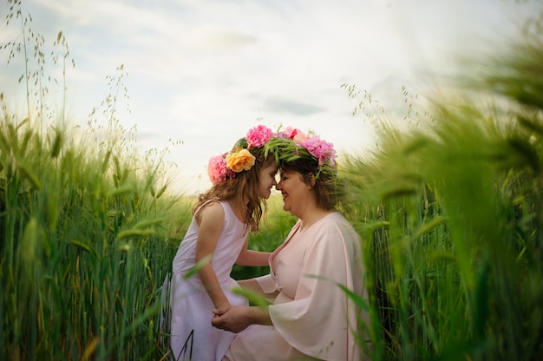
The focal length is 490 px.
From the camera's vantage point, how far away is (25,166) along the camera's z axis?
4.69ft

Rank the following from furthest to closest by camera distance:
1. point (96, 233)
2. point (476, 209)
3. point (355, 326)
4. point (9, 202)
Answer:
1. point (355, 326)
2. point (96, 233)
3. point (9, 202)
4. point (476, 209)

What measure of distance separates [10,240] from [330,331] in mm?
1383

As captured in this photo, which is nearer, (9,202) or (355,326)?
(9,202)

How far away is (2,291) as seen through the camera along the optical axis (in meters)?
1.36

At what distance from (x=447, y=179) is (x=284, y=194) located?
5.12ft

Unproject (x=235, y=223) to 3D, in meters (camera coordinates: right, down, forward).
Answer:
(-0.20, 0.24, 2.78)

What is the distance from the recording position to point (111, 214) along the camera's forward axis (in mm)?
2109

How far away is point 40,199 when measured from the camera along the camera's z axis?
143 cm

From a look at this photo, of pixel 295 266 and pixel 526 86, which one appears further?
pixel 295 266

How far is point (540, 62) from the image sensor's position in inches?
47.4

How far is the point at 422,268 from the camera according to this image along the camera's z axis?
1540 mm

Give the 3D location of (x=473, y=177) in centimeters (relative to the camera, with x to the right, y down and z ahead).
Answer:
(42, -1, 104)

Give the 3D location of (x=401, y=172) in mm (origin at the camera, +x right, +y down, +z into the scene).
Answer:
(342, -22, 1305)

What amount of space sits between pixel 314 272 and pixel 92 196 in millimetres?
1084

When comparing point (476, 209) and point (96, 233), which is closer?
point (476, 209)

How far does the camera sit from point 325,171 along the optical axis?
2.68 m

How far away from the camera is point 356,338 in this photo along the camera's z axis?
4.60ft

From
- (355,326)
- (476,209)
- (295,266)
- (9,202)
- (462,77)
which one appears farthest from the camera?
(295,266)

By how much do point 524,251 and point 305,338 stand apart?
104 cm

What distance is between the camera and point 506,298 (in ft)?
3.60

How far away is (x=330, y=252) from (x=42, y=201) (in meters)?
1.33

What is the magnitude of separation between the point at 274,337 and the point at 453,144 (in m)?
1.57
